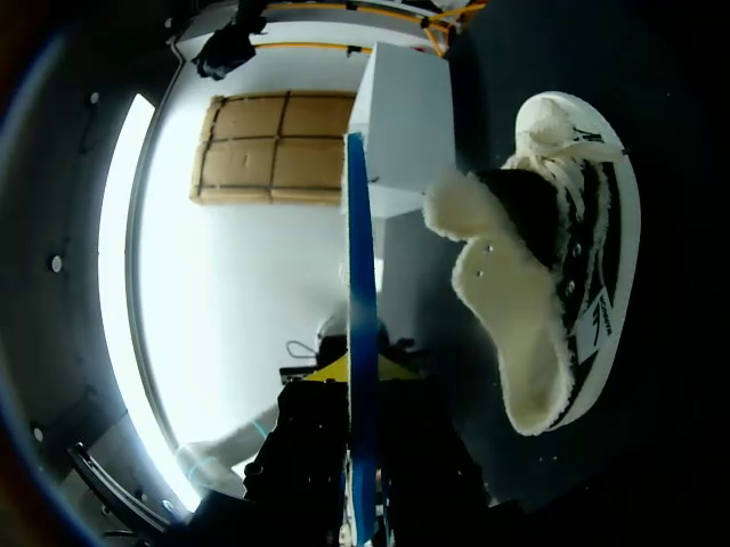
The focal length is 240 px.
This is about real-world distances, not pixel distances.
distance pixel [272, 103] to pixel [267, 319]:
1.46 m.
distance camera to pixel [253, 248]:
1.42 m.
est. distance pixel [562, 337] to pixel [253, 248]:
1.57 m.
